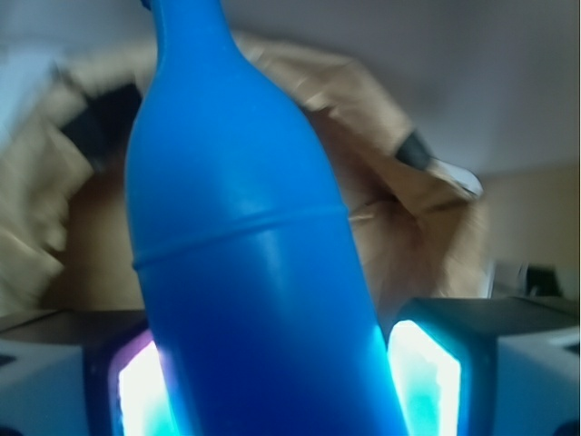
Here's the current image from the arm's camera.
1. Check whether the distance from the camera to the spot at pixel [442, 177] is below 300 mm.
yes
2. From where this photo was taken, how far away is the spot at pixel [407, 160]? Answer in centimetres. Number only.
13.4
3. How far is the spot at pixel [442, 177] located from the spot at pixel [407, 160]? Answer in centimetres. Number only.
1.8
